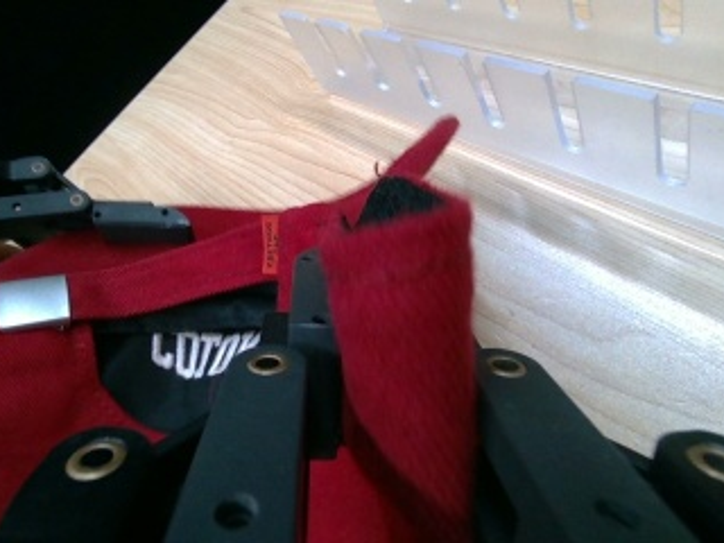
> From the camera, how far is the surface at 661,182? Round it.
About 19 cm from the camera.
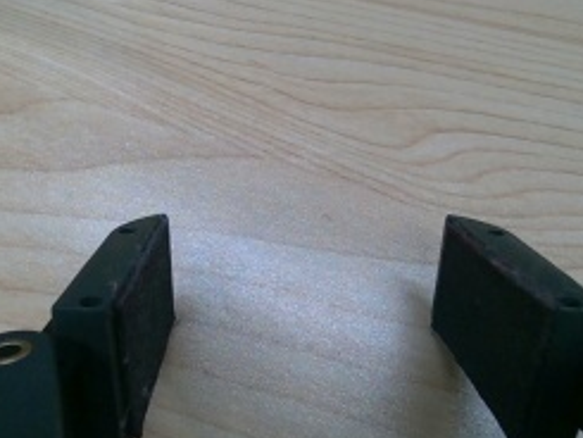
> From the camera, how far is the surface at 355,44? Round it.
About 15 cm from the camera.
